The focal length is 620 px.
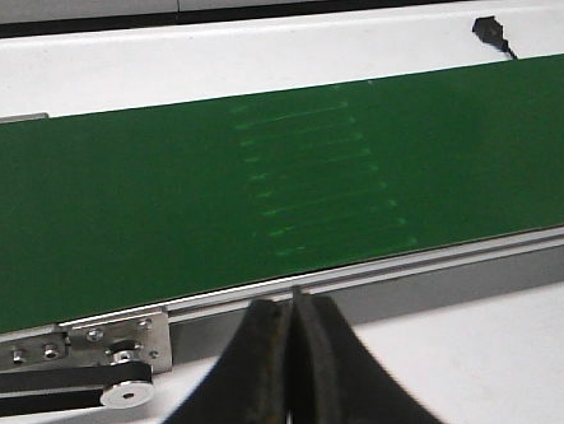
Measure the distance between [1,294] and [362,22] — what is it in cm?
42.0

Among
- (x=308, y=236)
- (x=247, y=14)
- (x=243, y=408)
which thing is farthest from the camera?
(x=247, y=14)

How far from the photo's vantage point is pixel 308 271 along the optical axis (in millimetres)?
340

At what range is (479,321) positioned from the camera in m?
0.404

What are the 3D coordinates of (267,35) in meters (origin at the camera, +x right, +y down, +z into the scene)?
(-0.013, -0.165, 0.578)

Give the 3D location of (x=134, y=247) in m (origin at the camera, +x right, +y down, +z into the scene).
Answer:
(-0.080, 0.019, 0.341)

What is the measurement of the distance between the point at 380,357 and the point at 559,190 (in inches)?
5.94

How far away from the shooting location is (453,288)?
388mm

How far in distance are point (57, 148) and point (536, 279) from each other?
12.44 inches

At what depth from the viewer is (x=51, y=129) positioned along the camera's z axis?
39.2cm

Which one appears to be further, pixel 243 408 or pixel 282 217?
pixel 282 217

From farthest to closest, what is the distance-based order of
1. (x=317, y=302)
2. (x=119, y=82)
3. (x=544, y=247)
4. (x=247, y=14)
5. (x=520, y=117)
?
(x=247, y=14), (x=119, y=82), (x=520, y=117), (x=544, y=247), (x=317, y=302)

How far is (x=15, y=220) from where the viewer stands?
0.347m

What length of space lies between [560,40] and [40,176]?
0.494 m

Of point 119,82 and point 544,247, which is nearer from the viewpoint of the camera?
point 544,247

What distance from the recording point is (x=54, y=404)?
1.050 ft

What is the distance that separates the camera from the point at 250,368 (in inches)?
3.57

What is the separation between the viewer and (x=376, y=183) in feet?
1.248

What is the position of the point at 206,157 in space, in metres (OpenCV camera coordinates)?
(-0.046, -0.034, 0.385)

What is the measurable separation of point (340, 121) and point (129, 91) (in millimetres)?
201

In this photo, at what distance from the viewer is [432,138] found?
0.407 meters

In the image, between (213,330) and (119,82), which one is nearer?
(213,330)

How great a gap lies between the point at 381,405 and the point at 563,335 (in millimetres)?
366
